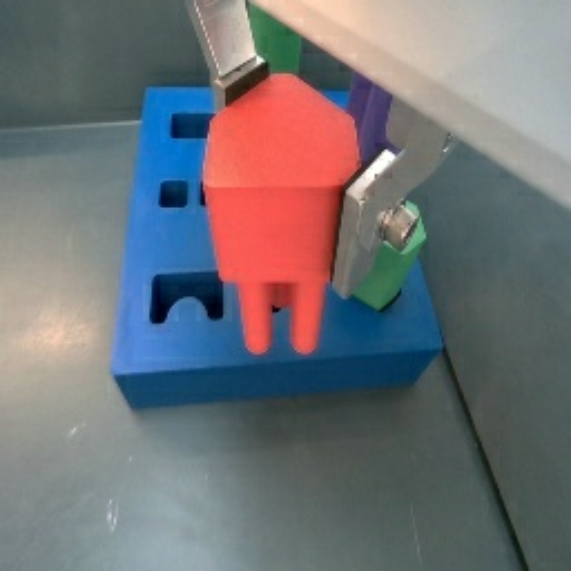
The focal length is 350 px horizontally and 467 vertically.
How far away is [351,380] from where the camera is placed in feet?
0.89

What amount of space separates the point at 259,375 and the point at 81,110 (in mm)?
311

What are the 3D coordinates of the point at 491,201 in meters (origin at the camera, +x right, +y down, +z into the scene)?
(0.183, -0.054, 0.298)

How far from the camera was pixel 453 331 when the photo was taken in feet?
0.98

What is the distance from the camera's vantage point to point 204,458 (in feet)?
0.82

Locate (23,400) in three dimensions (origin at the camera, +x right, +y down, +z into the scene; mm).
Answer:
(-189, 64, 255)

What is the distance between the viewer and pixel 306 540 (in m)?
0.23

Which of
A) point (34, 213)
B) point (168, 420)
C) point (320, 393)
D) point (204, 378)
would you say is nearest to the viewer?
point (204, 378)

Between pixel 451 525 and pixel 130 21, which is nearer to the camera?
pixel 451 525

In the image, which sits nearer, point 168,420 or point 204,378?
point 204,378

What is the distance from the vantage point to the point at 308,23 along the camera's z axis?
0.277ft

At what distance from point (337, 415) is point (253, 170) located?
7.73 inches

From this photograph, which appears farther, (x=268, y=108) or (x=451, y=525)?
(x=451, y=525)

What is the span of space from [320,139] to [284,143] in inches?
0.50

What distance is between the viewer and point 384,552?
9.26 inches

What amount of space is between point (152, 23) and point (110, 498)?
331mm

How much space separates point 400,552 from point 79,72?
0.44 meters

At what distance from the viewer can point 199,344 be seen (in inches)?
9.17

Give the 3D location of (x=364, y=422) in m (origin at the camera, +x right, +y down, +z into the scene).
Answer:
(0.067, 0.081, 0.272)

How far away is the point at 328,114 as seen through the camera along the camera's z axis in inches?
5.11

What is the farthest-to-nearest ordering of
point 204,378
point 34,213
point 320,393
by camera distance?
point 34,213 > point 320,393 > point 204,378

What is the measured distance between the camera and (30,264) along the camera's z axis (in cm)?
30.5

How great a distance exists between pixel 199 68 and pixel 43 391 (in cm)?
28.5
